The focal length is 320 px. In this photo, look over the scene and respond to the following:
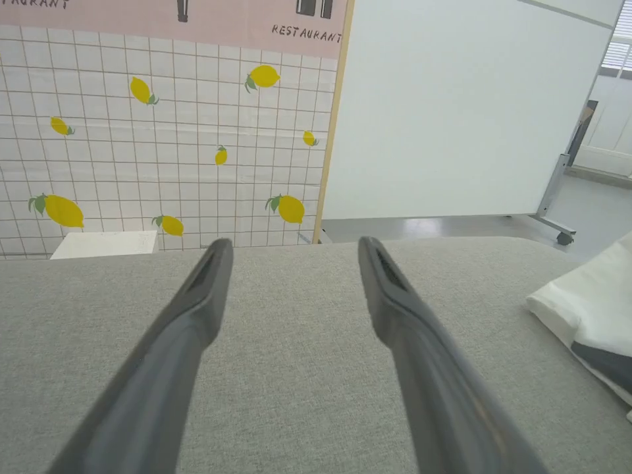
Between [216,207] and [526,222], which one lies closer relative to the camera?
[216,207]

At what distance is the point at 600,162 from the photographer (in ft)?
9.35

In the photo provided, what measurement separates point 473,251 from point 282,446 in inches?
16.56

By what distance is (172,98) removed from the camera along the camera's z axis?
2.340ft

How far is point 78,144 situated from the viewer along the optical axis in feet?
2.27

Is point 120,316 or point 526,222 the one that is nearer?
point 120,316

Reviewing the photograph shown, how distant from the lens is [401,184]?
4.113ft

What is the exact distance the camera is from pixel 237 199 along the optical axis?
888 millimetres

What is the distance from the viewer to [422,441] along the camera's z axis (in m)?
0.07

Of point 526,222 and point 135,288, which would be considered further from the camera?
point 526,222

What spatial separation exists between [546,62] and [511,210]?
1.996 feet

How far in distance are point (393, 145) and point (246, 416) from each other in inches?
42.93

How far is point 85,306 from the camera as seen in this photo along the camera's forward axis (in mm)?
282

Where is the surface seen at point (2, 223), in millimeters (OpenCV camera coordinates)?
(-782, -32, 713)

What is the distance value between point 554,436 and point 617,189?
3.18 metres

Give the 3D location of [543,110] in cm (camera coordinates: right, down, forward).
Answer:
(89.1, -49.9, 132.2)

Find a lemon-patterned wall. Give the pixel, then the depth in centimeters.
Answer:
(94,131), 68.9 centimeters

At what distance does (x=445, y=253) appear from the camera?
0.49 m
